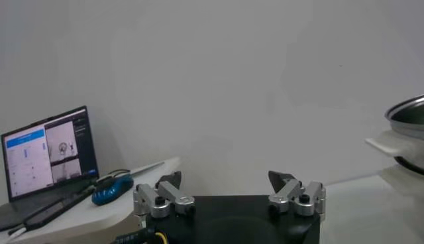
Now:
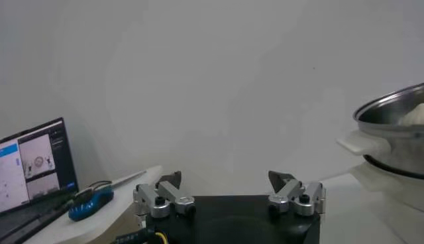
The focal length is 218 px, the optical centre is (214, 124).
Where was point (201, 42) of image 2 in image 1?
[224, 35]
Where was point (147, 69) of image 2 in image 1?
[169, 61]
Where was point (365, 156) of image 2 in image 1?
[396, 158]
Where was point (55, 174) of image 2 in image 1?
[77, 159]
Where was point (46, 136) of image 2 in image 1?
[70, 123]
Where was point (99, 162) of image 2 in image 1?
[118, 151]
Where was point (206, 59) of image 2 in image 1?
[228, 52]
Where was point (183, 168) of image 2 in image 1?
[197, 162]
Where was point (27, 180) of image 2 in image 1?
[52, 164]
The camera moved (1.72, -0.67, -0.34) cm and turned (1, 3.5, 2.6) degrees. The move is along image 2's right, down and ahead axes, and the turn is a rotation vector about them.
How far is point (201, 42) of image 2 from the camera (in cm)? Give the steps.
In image 1: (224, 35)
Lens distortion: small
With the camera's turn undone = (224, 35) rotated by (-1, -3.5, -2.6) degrees = (207, 39)
Disparity in x = 207 - 201 = 6 px, too small to triangulate
Depth ≈ 65.7 cm
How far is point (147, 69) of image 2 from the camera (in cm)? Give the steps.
In image 1: (169, 61)
Lens distortion: small
With the camera's turn undone = (169, 61) rotated by (-1, -3.5, -2.6) degrees = (152, 67)
Disparity in x = 152 - 147 = 5 px, too small to triangulate
Depth ≈ 69.4 cm
